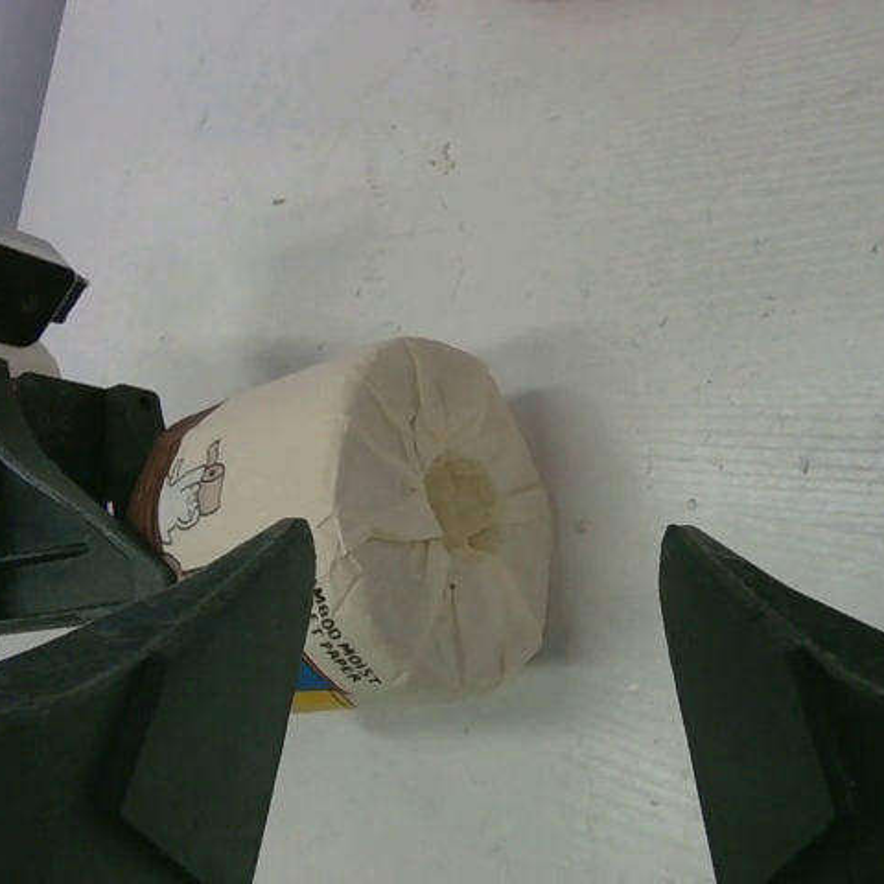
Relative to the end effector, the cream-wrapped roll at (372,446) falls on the left.
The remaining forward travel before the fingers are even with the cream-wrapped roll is 6.5cm.
